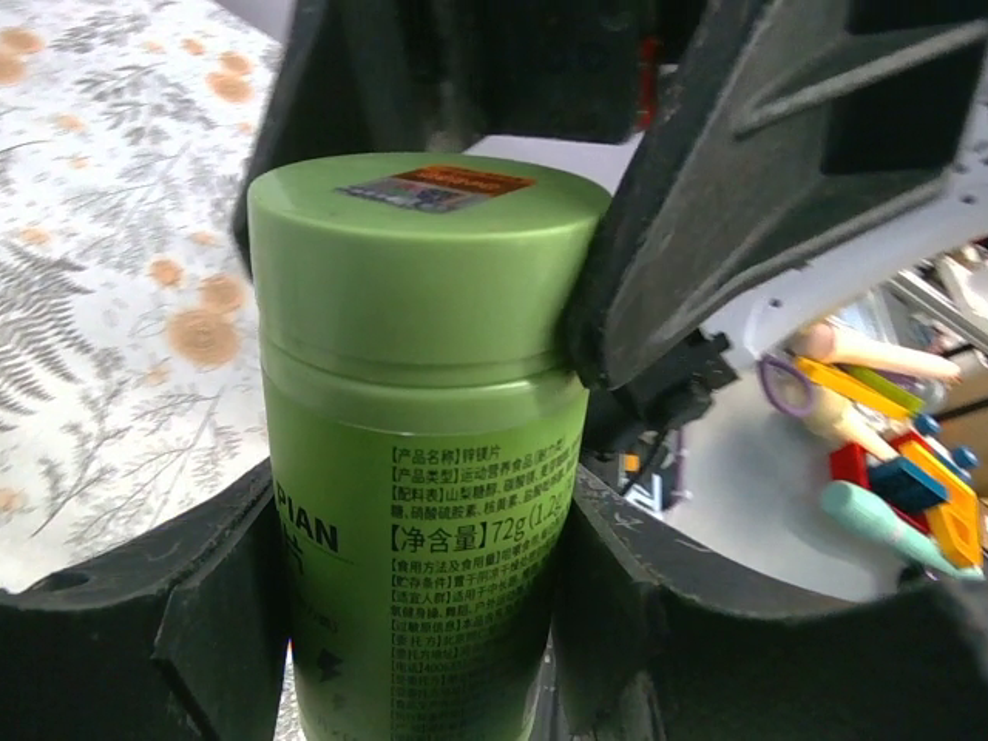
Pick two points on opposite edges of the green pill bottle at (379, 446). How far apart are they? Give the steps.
Physical size ≈ 4.4 cm
Endpoints: (270, 446), (578, 446)
Apparent size = 578 - 270 = 308 px
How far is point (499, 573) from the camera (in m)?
0.094
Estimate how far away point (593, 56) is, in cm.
13.9
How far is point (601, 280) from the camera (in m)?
0.075
